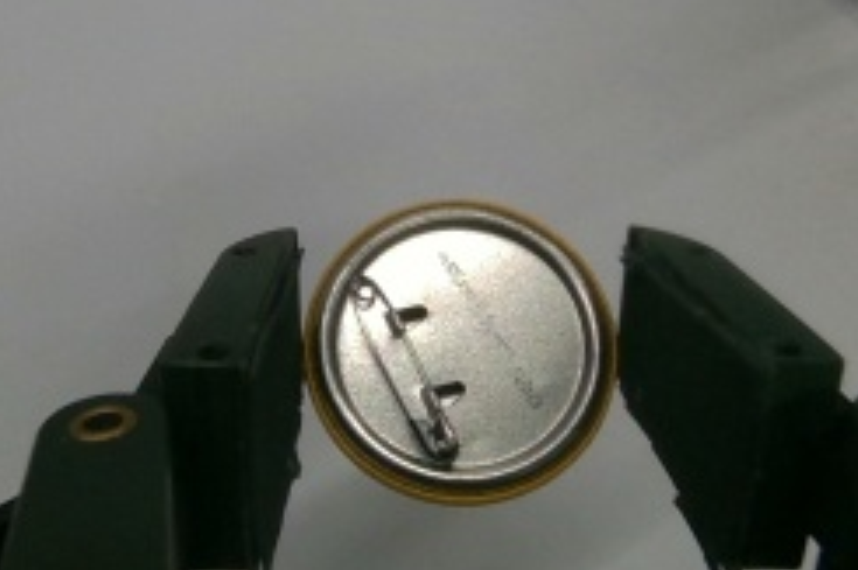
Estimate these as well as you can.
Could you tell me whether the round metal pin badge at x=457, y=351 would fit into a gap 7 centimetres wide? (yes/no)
Yes.
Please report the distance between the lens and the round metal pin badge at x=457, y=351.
3.6 inches.
